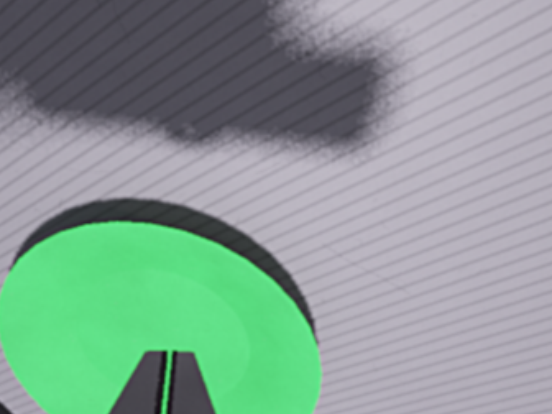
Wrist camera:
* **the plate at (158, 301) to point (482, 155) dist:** 7 inches
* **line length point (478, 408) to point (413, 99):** 8 inches
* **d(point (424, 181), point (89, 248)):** 7 inches
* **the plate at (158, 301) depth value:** 13 inches
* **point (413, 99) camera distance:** 10 inches
